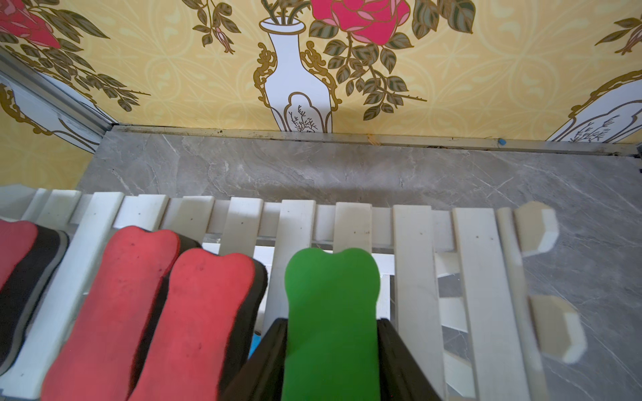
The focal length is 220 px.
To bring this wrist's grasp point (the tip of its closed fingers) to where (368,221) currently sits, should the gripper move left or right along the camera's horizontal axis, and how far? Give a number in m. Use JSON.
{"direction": "right", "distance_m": 0.022}

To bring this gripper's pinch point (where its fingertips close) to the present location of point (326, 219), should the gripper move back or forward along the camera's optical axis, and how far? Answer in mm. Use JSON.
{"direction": "forward", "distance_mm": 30}

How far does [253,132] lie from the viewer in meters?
0.528

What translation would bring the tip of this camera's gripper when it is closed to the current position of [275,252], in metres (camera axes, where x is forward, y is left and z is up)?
(0.024, 0.028, 0.026)

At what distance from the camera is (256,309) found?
0.318 ft

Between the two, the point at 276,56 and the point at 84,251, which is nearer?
the point at 84,251

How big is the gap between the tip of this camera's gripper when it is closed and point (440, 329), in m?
0.050

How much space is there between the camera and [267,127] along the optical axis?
1.726 feet

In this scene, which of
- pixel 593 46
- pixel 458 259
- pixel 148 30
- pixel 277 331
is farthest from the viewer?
pixel 148 30

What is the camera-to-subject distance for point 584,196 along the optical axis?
0.388 m

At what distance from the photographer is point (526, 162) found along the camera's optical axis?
0.422 m

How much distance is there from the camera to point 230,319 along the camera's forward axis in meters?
0.090

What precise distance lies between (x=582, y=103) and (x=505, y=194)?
177 mm

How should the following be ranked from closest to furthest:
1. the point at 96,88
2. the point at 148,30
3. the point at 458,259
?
the point at 458,259 < the point at 148,30 < the point at 96,88

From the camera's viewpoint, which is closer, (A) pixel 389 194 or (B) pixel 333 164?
(A) pixel 389 194

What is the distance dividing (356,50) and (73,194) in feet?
1.172

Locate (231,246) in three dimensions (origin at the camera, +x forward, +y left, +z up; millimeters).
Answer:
(123, 52, -23)

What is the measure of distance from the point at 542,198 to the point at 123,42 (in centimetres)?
75.8

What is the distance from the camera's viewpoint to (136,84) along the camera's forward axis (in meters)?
0.454

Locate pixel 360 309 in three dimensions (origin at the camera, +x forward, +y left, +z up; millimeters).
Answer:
(86, -13, -38)

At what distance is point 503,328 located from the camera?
3.83 inches

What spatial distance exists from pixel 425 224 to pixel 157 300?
12.9 centimetres

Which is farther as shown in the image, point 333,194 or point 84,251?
point 333,194

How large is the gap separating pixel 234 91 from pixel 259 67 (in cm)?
8.5

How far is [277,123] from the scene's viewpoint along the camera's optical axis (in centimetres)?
51.0

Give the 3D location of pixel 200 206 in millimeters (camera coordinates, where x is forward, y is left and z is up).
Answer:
(134, 76, -2)

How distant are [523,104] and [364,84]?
0.273m
